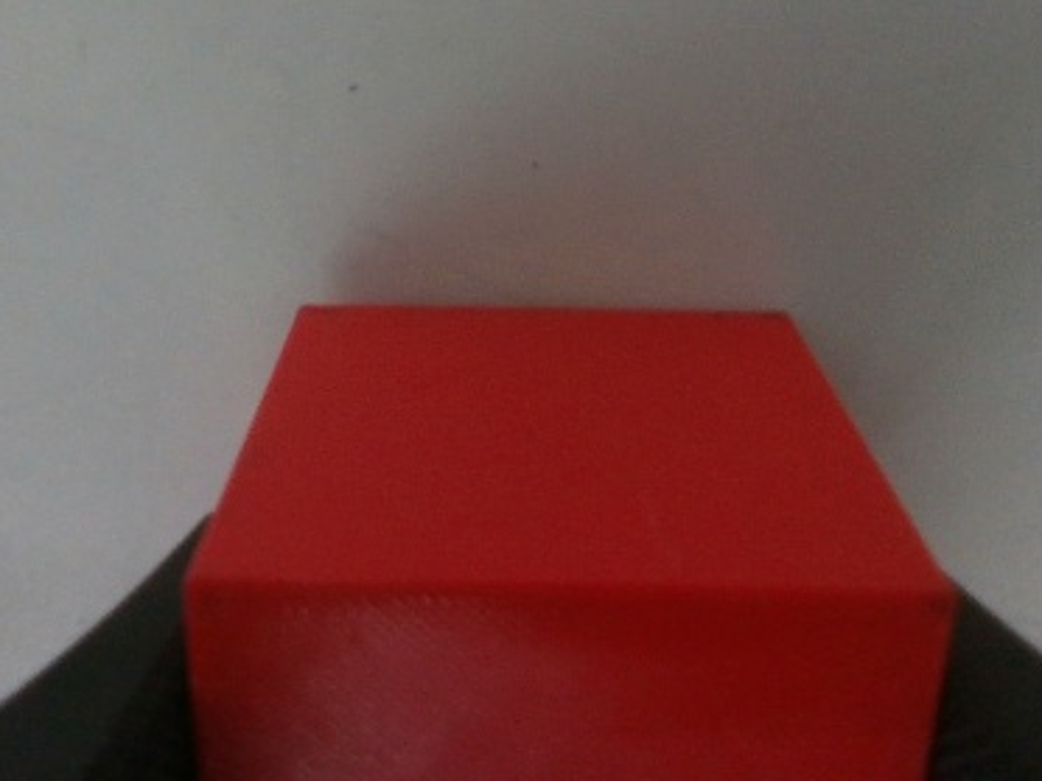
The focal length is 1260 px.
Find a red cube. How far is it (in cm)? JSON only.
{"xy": [567, 569], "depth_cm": 8.8}
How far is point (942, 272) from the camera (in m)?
0.136
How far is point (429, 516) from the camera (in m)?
0.095
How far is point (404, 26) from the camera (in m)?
0.129
